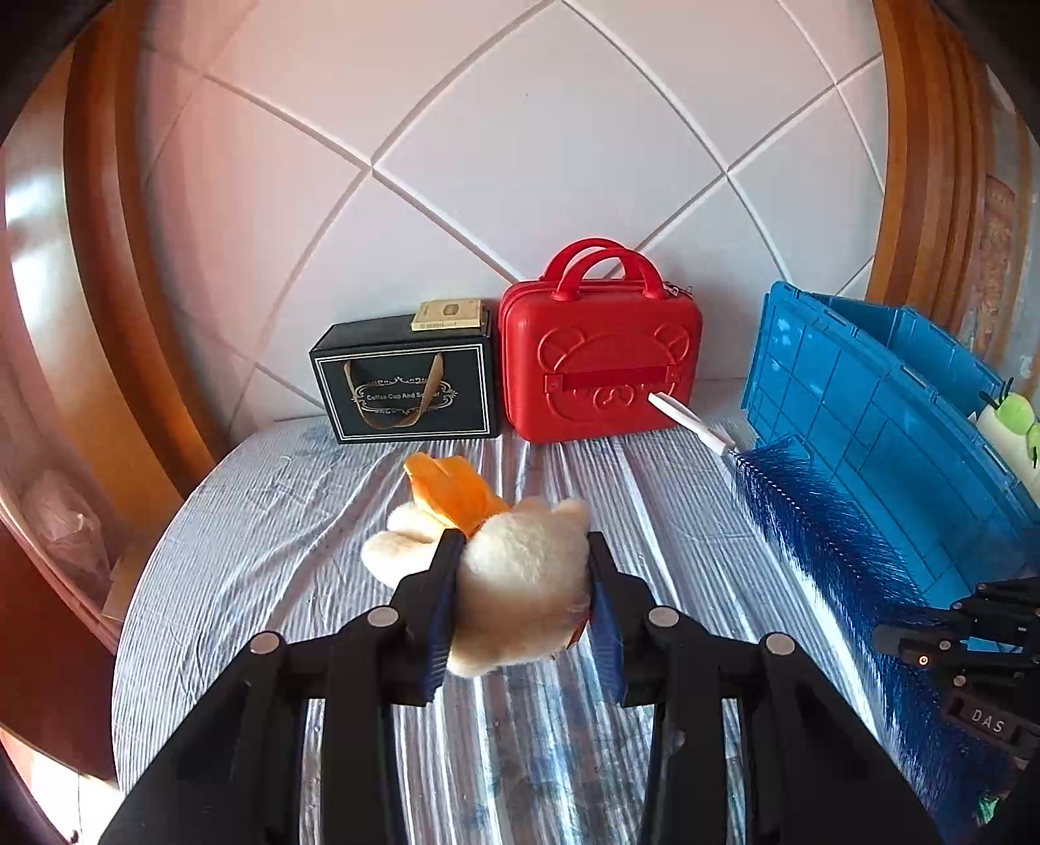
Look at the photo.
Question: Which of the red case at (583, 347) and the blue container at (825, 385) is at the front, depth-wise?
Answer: The blue container

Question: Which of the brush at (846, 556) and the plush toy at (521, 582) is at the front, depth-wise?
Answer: The plush toy

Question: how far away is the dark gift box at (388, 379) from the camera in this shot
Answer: 22.4 inches

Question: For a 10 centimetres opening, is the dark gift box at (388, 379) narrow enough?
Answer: No

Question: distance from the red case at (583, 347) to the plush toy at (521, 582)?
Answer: 17.8 inches

